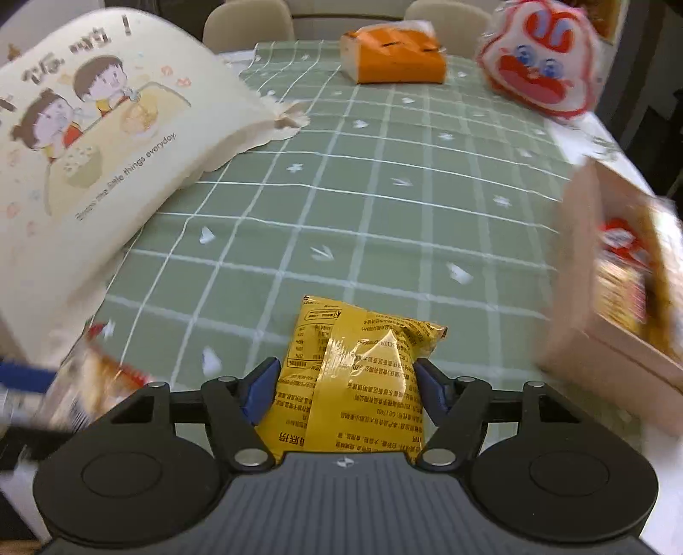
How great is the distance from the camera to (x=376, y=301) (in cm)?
21.3

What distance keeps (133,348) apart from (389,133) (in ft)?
1.087

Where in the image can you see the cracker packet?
[89, 375]

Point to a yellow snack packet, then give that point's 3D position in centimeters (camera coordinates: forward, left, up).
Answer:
[354,375], at (11.6, -0.3, -3.3)

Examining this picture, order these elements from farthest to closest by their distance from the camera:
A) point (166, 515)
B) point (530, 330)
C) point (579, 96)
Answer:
point (579, 96), point (530, 330), point (166, 515)

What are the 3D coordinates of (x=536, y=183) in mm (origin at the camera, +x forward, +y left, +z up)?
(293, -210, 115)

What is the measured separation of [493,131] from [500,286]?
25.5 cm

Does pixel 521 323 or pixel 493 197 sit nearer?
pixel 521 323

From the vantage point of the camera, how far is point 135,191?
0.227 metres

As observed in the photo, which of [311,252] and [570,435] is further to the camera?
[311,252]

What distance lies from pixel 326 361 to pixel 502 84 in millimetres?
551

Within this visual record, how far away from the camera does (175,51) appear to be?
0.737 feet

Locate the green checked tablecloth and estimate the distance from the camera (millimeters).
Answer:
(384,192), 274 millimeters

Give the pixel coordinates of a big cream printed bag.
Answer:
(85, 149)

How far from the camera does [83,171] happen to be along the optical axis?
186 mm

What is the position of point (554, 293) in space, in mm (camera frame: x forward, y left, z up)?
(209, -161, -5)

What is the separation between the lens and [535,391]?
0.255ft

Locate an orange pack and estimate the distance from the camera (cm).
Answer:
[392,55], 38.0 cm

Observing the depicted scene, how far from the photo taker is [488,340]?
0.196 meters

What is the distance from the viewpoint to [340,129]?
13.21 inches

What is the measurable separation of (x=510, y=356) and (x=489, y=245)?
97 millimetres

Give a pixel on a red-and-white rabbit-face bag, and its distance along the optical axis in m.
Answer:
(542,64), 0.341 m

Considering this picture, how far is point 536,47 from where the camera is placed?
12.86 inches
